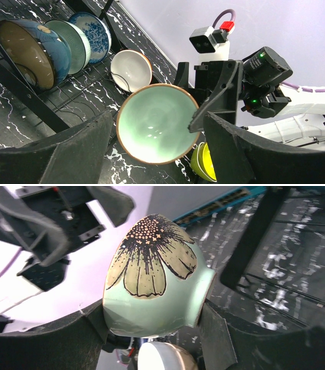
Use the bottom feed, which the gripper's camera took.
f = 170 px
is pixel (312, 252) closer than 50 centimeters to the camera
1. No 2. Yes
2. Yes
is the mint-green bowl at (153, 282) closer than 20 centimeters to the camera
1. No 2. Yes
2. Yes
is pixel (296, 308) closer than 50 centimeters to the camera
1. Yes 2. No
1. Yes
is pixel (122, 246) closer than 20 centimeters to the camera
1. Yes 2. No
1. Yes
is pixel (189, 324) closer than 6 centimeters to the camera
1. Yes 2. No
2. No
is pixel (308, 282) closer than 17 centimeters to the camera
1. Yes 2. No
2. No
